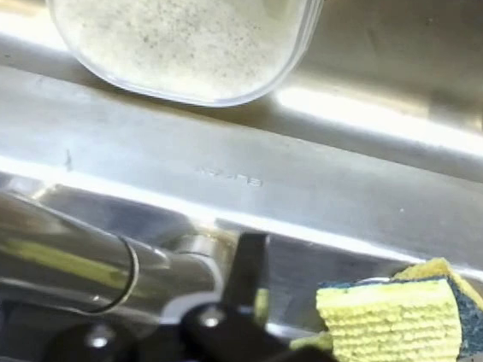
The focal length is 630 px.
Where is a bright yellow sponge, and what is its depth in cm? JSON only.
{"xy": [393, 320], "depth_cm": 31.4}
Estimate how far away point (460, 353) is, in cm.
35.4
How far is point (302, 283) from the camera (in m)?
0.358
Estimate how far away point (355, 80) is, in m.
0.414
